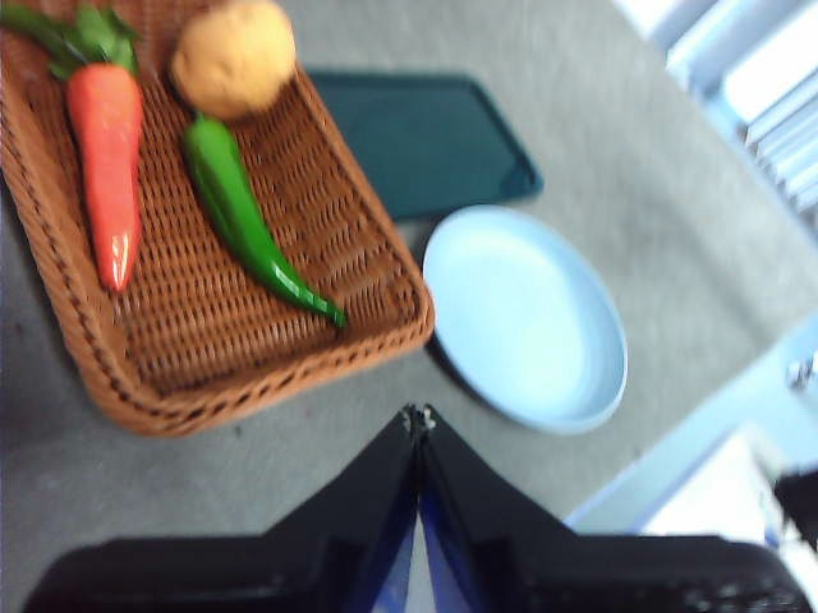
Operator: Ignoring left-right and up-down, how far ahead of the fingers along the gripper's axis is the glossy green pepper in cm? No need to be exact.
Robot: approx. 24 centimetres
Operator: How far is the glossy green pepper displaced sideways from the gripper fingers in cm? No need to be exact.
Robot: 11 centimetres left
